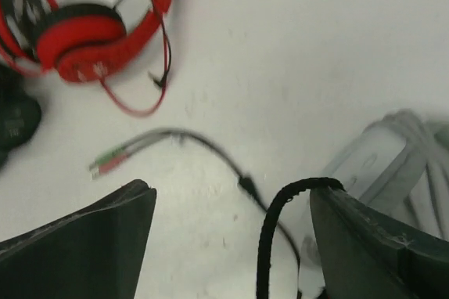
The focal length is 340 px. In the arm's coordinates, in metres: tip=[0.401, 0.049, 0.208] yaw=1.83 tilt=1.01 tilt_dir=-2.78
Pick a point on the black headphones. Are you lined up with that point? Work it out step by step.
Black headphones: at (1, 116)
Going straight down, the gripper lands at: (263, 188)
Offset right in the image: about -0.256 m
Offset up in the image: about 0.070 m
Image right, in the arm's axes = (cos(yaw), sin(yaw)) = (cos(1.83), sin(1.83)) = (-0.256, 0.967)
Image up, in the arm's axes = (-sin(yaw), cos(yaw)) = (-0.967, -0.256)
Move = offset right * image right + offset up * image up = -0.256 * (-0.256, 0.967) + 0.070 * (-0.967, -0.256) = (-0.002, -0.265) m
New position = tip + move = (0.401, 0.049) + (-0.002, -0.265) = (0.399, -0.216) m
Length of the move = sqrt((-0.002)^2 + (-0.265)^2) = 0.265 m
Lined up (within 0.02 m)? 0.265 >= 0.02, so no
